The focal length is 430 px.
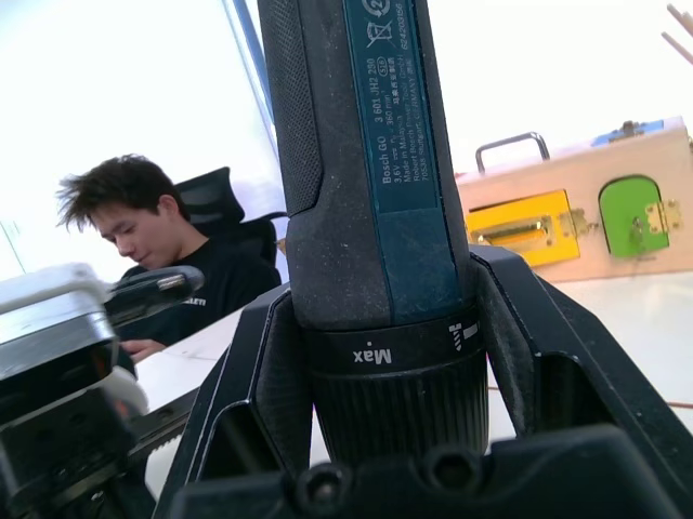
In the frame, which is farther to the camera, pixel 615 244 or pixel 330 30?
pixel 615 244

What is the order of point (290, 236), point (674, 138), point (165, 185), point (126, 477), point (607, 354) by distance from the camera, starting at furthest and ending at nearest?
point (165, 185)
point (674, 138)
point (126, 477)
point (290, 236)
point (607, 354)

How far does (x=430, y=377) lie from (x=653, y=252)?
414 mm

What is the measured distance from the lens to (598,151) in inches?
15.05

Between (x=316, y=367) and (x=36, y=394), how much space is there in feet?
0.28

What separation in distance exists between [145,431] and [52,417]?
0.04m

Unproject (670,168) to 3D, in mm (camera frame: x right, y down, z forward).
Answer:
(281, -75, 364)

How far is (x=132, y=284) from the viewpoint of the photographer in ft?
0.44

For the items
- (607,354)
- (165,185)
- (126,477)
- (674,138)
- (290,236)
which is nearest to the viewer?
(607,354)

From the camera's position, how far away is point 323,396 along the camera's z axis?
83 mm

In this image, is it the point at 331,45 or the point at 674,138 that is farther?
the point at 674,138

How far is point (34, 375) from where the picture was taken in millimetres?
104

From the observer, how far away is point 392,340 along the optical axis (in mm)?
74

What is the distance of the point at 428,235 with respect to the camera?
7.7cm

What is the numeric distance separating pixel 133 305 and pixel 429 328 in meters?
0.10

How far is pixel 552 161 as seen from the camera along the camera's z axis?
0.41 metres

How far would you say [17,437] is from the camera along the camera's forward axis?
4.79 inches

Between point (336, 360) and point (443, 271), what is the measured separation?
0.03 meters

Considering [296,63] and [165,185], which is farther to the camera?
[165,185]

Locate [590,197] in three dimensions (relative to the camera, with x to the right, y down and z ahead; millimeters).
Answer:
(228, -54, 394)

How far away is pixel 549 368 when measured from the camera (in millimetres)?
61

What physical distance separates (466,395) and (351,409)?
2.2cm

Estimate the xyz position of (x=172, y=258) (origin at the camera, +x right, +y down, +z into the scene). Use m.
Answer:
(-0.382, 0.009, 0.929)
